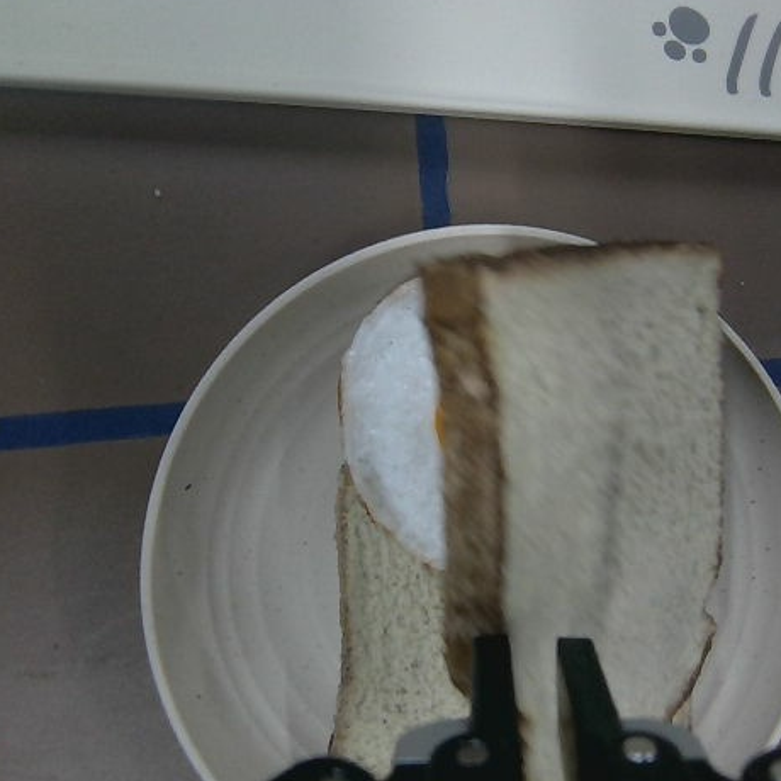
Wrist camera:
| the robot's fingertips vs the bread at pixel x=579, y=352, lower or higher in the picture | lower |
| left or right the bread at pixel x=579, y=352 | right |
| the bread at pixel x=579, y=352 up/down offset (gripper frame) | 6.7 cm up |
